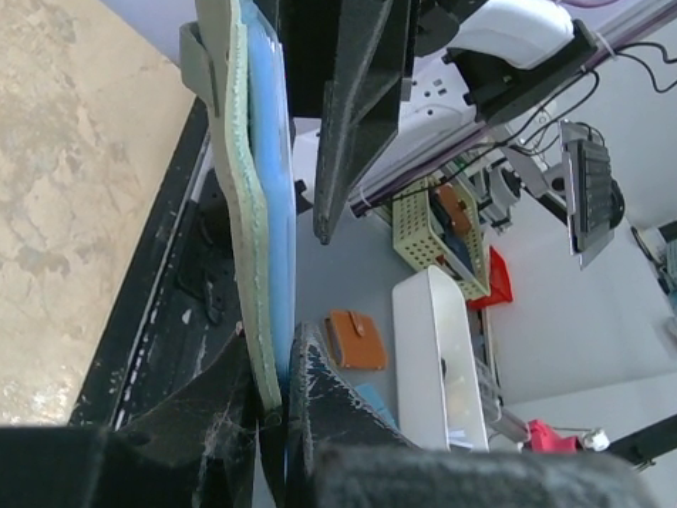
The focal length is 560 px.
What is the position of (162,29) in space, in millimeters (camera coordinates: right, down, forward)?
(-251, -321, 769)

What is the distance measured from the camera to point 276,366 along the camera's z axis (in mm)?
103

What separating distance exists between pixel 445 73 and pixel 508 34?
11.4 cm

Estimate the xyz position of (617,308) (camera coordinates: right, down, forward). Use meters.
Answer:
(1.390, 0.268, 2.815)

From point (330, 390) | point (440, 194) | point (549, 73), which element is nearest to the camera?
point (330, 390)

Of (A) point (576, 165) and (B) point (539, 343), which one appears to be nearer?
(A) point (576, 165)

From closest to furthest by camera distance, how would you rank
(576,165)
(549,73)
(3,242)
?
(3,242) → (549,73) → (576,165)

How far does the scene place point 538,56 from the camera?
0.48m

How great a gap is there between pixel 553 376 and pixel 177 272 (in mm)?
2670

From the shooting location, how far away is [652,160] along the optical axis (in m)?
2.71

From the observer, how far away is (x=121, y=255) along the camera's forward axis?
554 mm

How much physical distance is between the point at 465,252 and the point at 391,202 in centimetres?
18.2

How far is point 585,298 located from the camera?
2.98 meters

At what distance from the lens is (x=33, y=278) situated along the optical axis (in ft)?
1.54

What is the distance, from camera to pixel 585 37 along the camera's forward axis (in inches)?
18.87

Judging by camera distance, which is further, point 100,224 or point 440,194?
point 440,194

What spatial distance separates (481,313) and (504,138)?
103.95 inches

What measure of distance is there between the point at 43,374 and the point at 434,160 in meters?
0.65

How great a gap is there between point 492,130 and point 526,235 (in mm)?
2788

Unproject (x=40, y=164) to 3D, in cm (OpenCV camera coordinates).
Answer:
(-29.2, -8.8, 52.4)

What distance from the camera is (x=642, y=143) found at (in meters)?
2.63

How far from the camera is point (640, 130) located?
257.7cm
